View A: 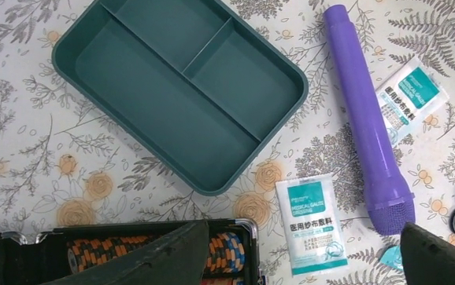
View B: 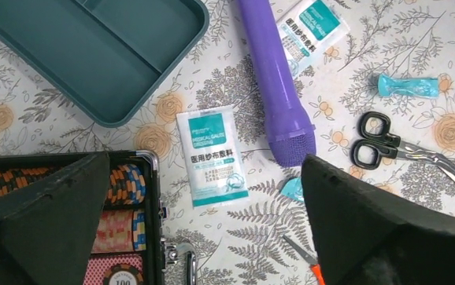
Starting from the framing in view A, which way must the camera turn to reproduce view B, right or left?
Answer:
Right
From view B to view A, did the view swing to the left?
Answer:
Yes
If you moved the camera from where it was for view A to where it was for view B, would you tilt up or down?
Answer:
Down
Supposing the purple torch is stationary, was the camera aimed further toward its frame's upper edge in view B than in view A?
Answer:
No
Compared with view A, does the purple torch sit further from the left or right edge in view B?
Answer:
Right
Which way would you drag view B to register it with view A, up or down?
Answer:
Down
